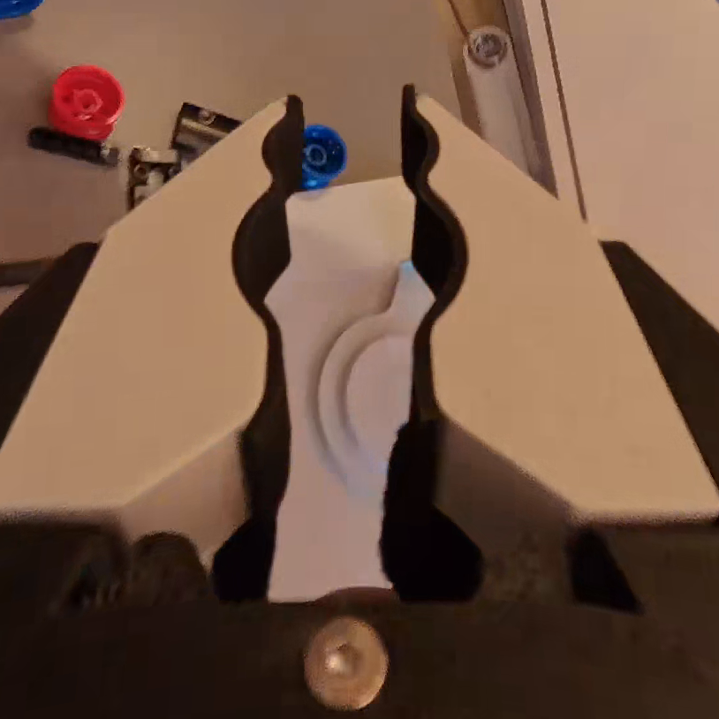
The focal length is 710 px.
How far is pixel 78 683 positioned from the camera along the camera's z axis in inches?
2.19

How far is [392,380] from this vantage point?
36.1cm

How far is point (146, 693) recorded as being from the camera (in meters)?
0.055

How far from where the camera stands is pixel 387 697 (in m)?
0.056

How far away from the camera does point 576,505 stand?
69 millimetres

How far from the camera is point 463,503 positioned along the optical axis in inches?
3.14

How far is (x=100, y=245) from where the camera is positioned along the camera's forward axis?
91 millimetres

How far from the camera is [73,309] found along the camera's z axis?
84mm
